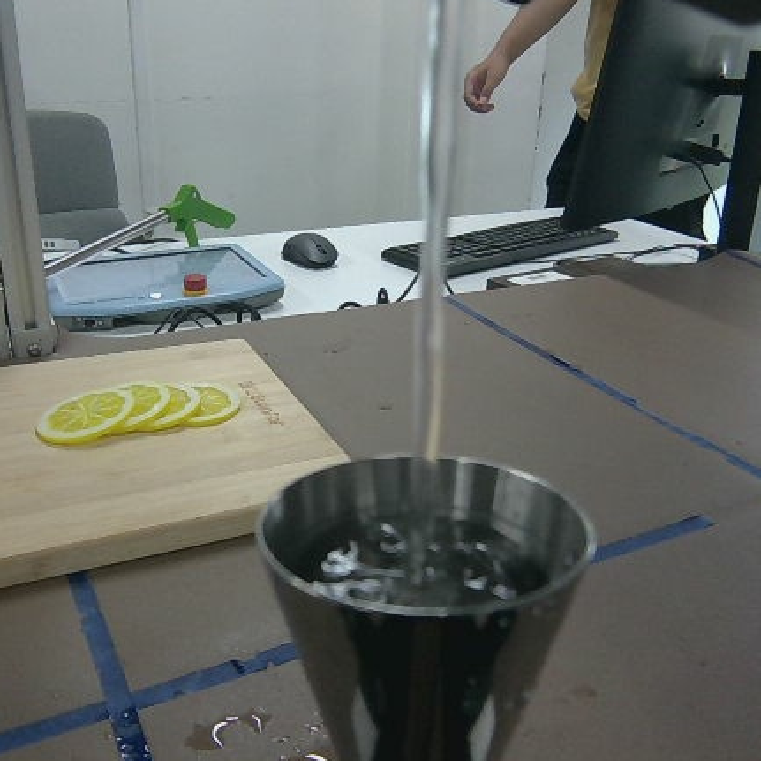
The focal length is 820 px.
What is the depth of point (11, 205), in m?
0.584
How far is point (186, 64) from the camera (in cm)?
247.8
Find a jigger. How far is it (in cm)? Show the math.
Position in the image: (419, 685)
Endpoints: (288, 624), (558, 624)
Span in pixels = 558 − 288 = 270 px
Physical span ≈ 4.2 cm
Distance = focal length × physical span / span in pixels = 820 × 4.2 / 270 = 12.8 cm
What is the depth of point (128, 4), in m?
2.349
